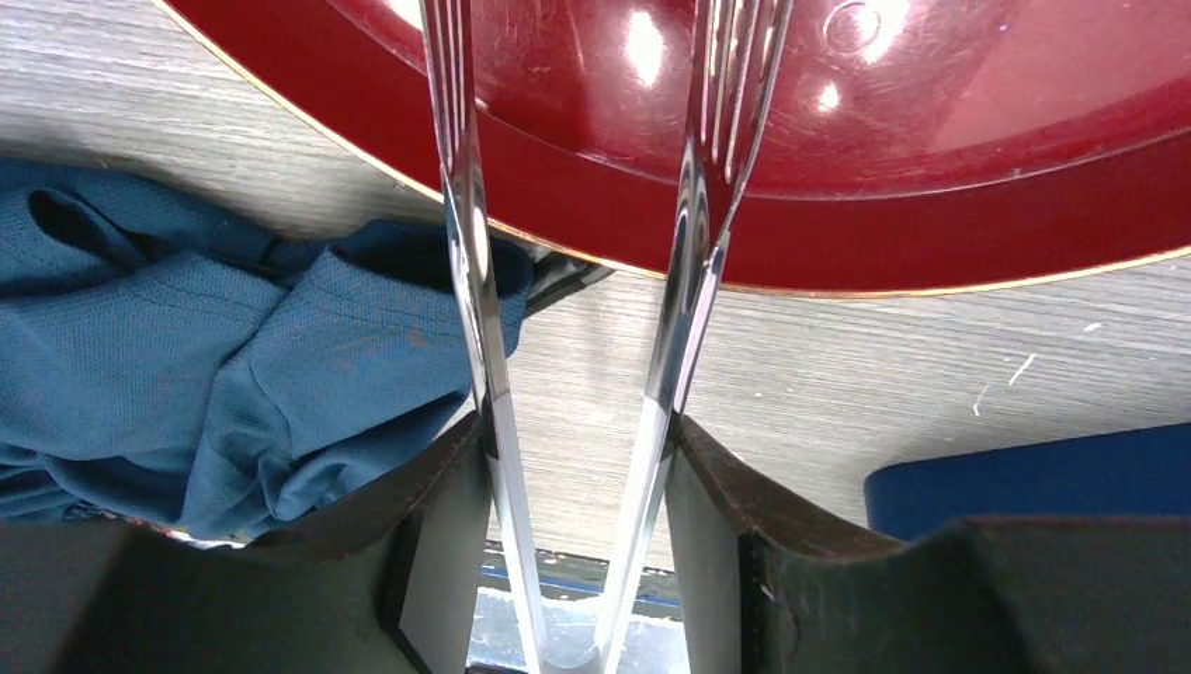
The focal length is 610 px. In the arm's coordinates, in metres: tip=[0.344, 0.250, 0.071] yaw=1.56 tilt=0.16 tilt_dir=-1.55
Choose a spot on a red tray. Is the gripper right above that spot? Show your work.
Red tray: at (974, 162)
Spot straight below the gripper: (604, 270)
Error right in the image: about 0.085 m
Error up in the image: about 0.047 m
Image right, in the arm's axes = (cos(yaw), sin(yaw)) = (cos(1.56), sin(1.56)) = (0.011, 1.000)
Image up, in the arm's axes = (-sin(yaw), cos(yaw)) = (-1.000, 0.011)
Move = error right * image right + error up * image up = 0.085 * (0.011, 1.000) + 0.047 * (-1.000, 0.011) = (-0.046, 0.086) m
Target = tip + move = (0.344, 0.250) + (-0.046, 0.086) = (0.298, 0.336) m
Length of the move = sqrt((-0.046)^2 + 0.086^2) = 0.098 m
Lined up (within 0.02 m)? 0.098 >= 0.02, so no
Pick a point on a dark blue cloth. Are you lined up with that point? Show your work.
Dark blue cloth: at (233, 361)
Spot straight below the gripper: (604, 270)
Error right in the image: about -0.126 m
Error up in the image: about -0.038 m
Image right, in the arm's axes = (cos(yaw), sin(yaw)) = (cos(1.56), sin(1.56)) = (0.011, 1.000)
Image up, in the arm's axes = (-sin(yaw), cos(yaw)) = (-1.000, 0.011)
Move = error right * image right + error up * image up = -0.126 * (0.011, 1.000) + (-0.038) * (-1.000, 0.011) = (0.037, -0.126) m
Target = tip + move = (0.344, 0.250) + (0.037, -0.126) = (0.381, 0.124) m
Length of the move = sqrt(0.037^2 + (-0.126)^2) = 0.131 m
Lined up (within 0.02 m)? 0.131 >= 0.02, so no
